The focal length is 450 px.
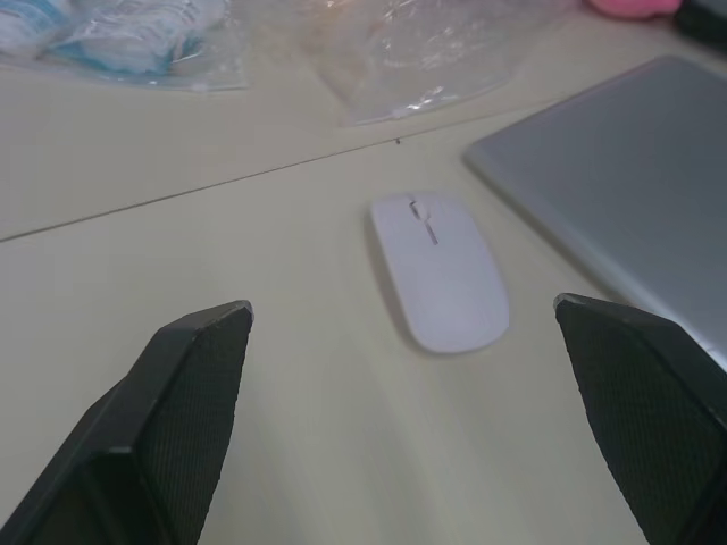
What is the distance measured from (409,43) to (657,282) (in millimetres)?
257

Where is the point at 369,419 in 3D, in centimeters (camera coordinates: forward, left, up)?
(20.5, -0.3, -6.9)

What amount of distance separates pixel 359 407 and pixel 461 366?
55 millimetres

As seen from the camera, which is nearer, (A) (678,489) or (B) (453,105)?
(A) (678,489)

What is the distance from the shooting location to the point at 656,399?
0.07 meters

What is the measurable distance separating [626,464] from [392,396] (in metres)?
0.14

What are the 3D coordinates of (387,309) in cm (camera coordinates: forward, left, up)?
(24.1, -1.3, -2.1)

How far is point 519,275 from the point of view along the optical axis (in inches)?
10.29

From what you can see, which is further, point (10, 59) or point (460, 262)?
point (10, 59)

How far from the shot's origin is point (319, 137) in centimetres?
34.1

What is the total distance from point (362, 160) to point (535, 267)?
0.14m

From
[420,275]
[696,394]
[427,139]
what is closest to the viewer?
[696,394]

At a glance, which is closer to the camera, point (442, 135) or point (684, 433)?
point (684, 433)

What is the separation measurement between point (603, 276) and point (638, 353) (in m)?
0.21

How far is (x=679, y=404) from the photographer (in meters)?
0.06

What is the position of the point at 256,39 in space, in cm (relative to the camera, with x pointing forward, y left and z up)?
(38.5, 9.4, 20.1)

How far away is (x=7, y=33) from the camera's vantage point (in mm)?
380

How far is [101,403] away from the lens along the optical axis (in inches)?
2.46

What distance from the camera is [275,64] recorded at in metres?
0.38

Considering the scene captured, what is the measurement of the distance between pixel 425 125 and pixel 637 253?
0.579 ft

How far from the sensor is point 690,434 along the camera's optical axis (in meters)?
0.06

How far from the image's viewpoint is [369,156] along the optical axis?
0.33 metres

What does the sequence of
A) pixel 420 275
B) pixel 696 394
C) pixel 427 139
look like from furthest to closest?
pixel 427 139
pixel 420 275
pixel 696 394
